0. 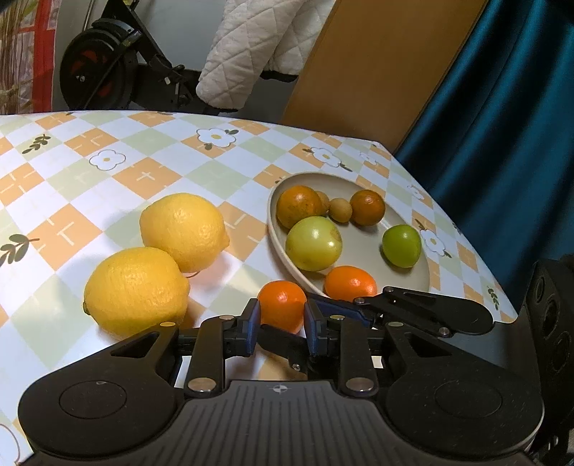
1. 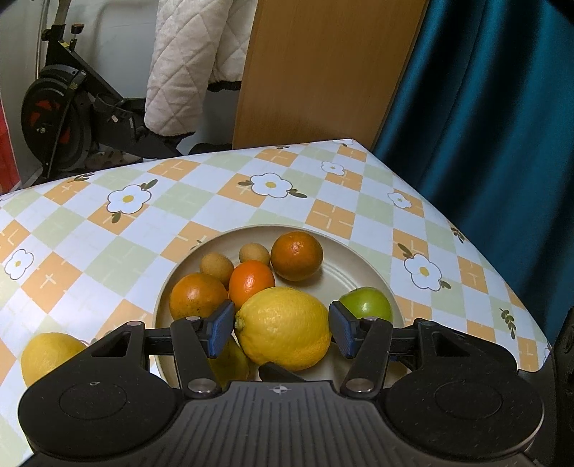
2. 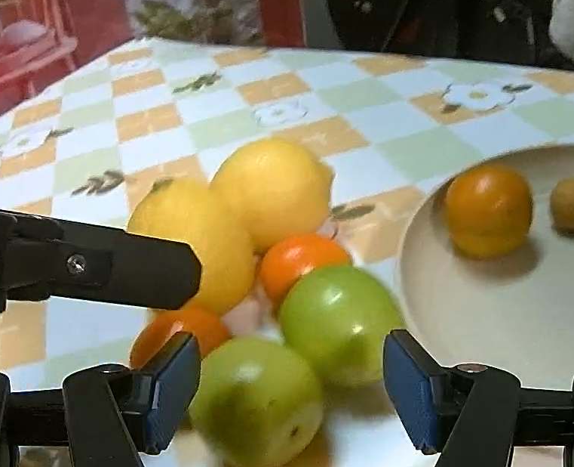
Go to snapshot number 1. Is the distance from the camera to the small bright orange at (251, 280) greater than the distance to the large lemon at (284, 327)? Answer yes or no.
Yes.
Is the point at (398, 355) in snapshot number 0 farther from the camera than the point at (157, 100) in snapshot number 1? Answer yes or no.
No.
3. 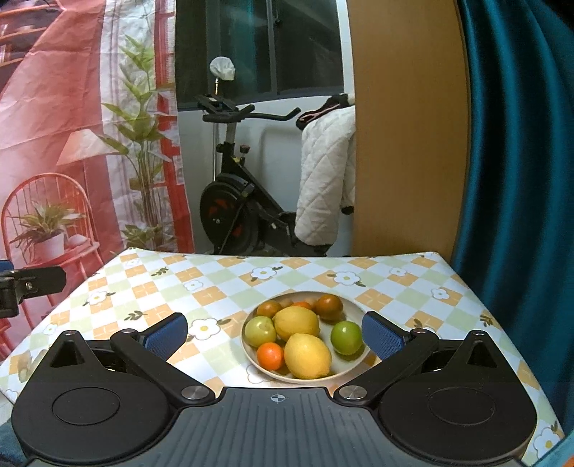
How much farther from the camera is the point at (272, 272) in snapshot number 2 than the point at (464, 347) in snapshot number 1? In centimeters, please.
18.2 cm.
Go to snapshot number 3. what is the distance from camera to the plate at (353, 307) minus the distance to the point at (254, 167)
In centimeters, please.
-122.4 cm.
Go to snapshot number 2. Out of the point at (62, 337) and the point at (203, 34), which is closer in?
The point at (62, 337).
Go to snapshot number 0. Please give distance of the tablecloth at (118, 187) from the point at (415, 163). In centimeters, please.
67.6 cm.
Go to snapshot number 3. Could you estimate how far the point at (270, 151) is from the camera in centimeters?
155.2 cm.
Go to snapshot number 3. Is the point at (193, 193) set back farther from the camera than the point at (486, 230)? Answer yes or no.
Yes.
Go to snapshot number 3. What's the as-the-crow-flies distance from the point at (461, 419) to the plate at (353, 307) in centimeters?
40.0 cm.
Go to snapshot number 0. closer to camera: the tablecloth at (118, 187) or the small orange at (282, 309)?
The small orange.
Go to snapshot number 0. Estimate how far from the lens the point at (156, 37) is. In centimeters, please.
89.8 cm.
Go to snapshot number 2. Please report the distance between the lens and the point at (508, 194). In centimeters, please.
24.0 cm.
